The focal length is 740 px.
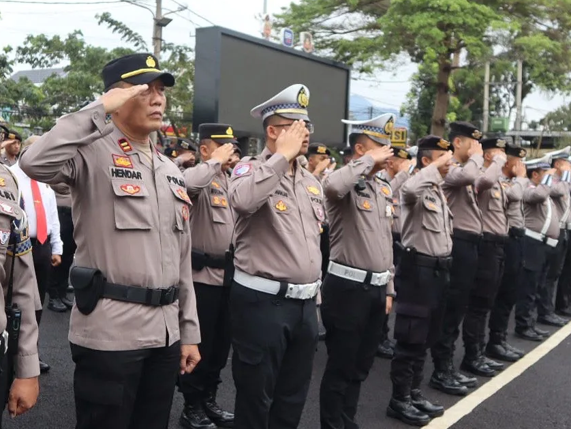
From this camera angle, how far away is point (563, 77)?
2113 centimetres

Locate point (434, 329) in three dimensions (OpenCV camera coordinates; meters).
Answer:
(1.07, 0.83, 5.42)

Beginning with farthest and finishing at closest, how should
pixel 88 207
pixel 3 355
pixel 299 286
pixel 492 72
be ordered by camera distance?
pixel 492 72 > pixel 299 286 > pixel 88 207 > pixel 3 355

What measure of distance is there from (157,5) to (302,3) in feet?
14.9

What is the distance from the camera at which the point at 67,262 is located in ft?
26.5

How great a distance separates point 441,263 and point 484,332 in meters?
1.66

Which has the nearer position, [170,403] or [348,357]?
[170,403]

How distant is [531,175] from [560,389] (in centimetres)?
434

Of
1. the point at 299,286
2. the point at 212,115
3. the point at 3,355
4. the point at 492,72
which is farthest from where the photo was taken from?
the point at 492,72

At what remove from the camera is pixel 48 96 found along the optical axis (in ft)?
67.7

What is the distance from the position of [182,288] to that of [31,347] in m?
0.73

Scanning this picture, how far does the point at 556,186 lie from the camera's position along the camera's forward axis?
8.64m

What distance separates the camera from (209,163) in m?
4.65

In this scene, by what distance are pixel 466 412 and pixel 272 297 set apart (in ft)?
8.04

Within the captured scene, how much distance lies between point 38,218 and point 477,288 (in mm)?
3678

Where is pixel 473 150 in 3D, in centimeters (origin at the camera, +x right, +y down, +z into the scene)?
(143, -49, 582)

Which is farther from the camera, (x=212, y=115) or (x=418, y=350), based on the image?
(x=212, y=115)

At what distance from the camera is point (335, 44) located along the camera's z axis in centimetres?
2090

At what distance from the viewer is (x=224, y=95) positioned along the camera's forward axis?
1107 cm

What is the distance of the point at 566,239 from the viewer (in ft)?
30.5

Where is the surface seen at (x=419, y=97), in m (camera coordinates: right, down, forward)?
(5.40, -4.73, 30.75)

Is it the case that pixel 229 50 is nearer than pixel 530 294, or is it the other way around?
pixel 530 294

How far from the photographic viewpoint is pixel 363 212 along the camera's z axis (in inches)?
174
